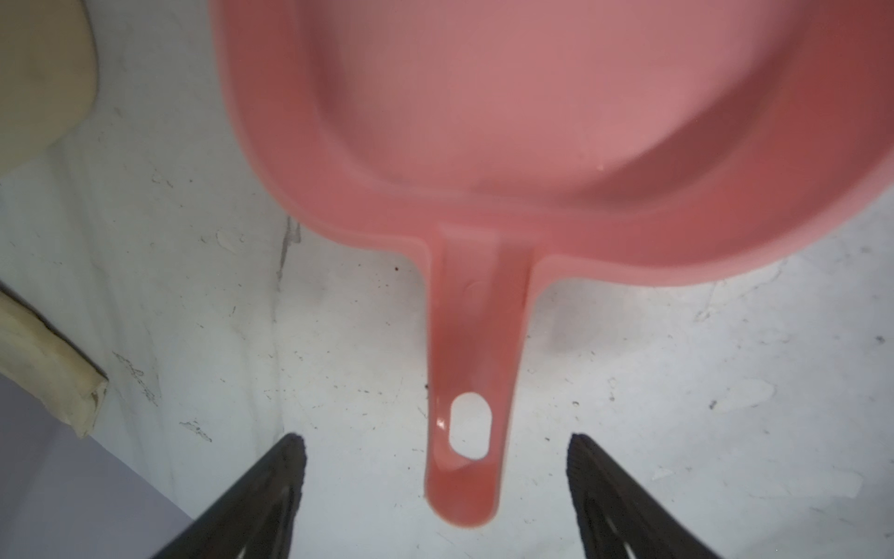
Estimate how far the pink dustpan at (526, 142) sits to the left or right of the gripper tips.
right 27 mm
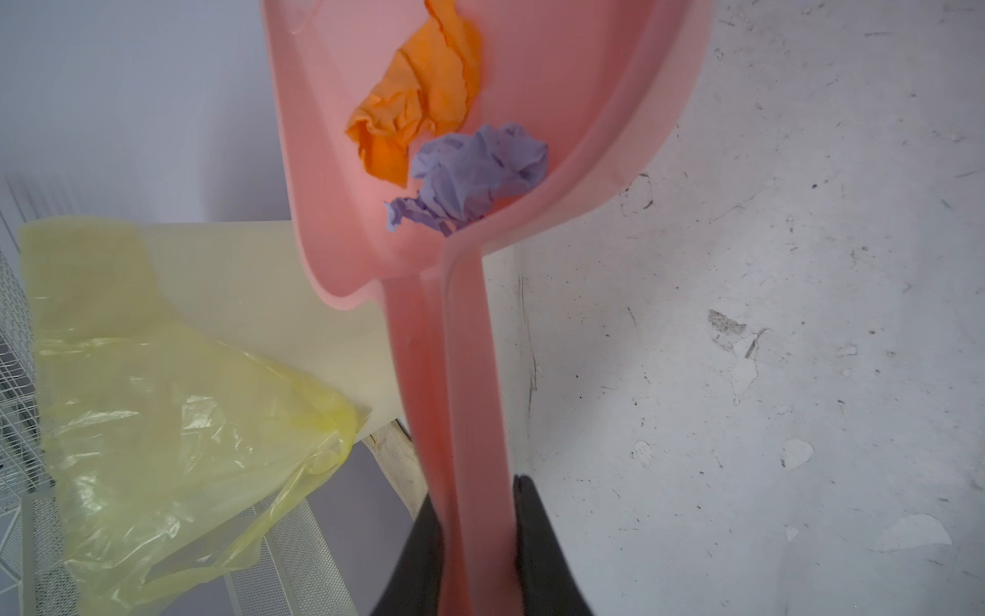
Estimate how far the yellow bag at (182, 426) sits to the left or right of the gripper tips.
left 159 mm
